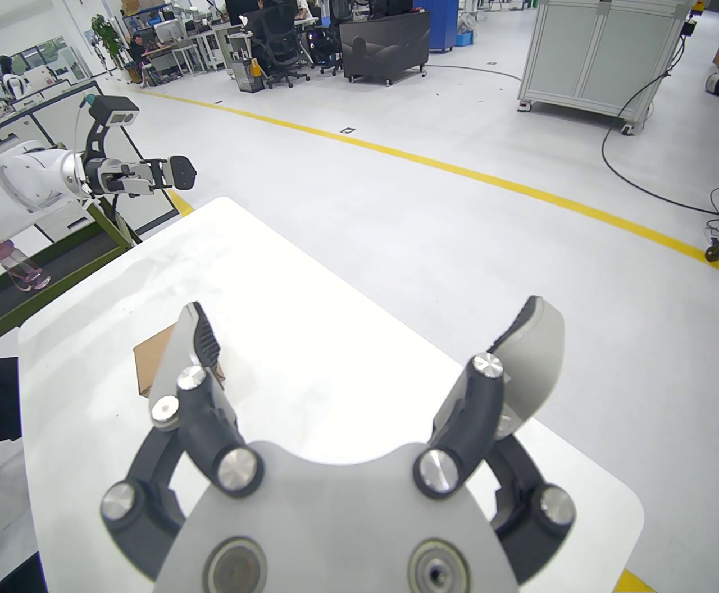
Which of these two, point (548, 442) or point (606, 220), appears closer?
point (548, 442)

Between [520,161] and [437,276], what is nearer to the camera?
[437,276]

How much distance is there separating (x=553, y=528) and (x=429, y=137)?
2.589m

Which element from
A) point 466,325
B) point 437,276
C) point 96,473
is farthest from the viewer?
point 437,276

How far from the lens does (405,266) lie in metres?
1.333

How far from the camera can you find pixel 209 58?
4.278 metres

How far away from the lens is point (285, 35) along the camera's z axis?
324.9 centimetres

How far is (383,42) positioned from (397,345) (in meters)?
3.759

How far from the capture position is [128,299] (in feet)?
1.781

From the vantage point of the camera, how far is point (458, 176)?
70.57 inches

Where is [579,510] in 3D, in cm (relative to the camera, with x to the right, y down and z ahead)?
(24.4, 24.7, 25.5)

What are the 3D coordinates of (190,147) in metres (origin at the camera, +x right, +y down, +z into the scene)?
(-1.667, -1.374, 2.653)

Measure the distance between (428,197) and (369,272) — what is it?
71.0 centimetres

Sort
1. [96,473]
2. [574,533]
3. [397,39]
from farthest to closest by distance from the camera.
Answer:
1. [397,39]
2. [96,473]
3. [574,533]

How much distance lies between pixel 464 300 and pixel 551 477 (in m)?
0.934

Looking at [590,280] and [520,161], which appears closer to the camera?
[590,280]

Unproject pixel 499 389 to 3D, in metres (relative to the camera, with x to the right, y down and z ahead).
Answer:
(0.042, 0.031, 0.075)

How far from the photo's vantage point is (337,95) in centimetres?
321.8

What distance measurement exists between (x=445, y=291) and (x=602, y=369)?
0.636m

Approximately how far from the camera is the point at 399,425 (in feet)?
1.111

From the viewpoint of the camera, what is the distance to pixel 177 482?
33.0 centimetres

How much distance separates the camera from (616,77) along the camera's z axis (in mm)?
1839

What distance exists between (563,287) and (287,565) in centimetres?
144.2
